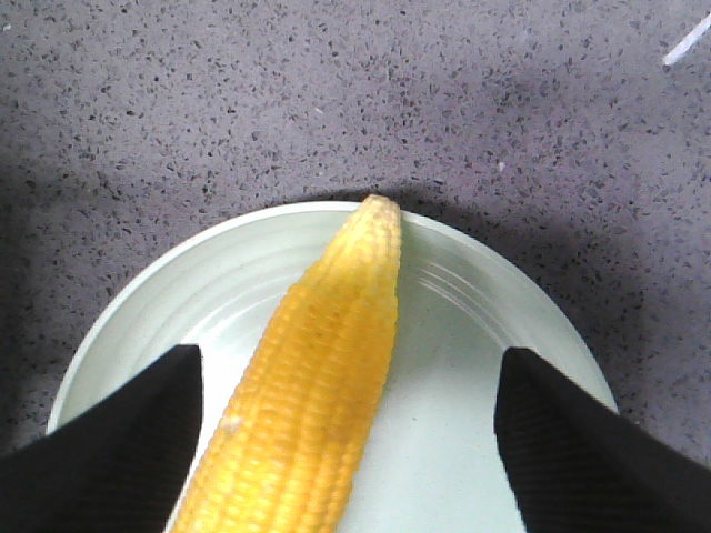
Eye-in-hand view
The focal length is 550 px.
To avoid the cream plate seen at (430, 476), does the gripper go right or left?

Left

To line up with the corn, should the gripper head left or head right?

Left

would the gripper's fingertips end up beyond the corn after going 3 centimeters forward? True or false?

True

